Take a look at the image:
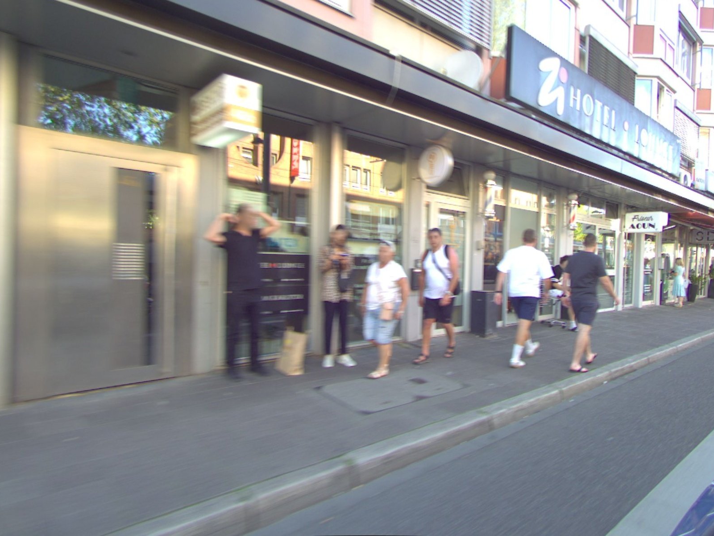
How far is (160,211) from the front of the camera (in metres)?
4.36

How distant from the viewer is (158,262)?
4540 mm

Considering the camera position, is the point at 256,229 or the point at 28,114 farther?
the point at 256,229

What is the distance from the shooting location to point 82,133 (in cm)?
425

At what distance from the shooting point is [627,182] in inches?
387

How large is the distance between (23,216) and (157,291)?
4.04 feet

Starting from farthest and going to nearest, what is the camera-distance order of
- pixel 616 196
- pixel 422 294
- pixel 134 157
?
pixel 616 196, pixel 422 294, pixel 134 157

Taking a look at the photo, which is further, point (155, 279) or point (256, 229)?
point (256, 229)

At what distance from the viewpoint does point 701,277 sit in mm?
16457

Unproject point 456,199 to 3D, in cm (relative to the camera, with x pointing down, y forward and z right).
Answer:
(-113, 758, 172)

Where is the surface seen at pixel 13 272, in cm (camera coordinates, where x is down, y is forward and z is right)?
(3, 381, -288)

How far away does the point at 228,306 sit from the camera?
15.4 feet

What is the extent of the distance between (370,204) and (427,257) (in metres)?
1.17

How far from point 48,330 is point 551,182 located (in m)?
9.34

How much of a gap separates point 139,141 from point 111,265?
49.7 inches

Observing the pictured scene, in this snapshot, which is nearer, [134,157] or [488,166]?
[134,157]

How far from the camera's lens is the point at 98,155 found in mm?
4183

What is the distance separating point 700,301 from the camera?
15491mm

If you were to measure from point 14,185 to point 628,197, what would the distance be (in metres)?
13.4

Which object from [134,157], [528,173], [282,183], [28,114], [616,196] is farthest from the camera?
[616,196]

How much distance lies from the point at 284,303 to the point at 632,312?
10.1m

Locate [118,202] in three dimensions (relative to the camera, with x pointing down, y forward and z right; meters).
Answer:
(-0.60, 4.31, -2.28)

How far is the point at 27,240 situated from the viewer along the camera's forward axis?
3.87 metres
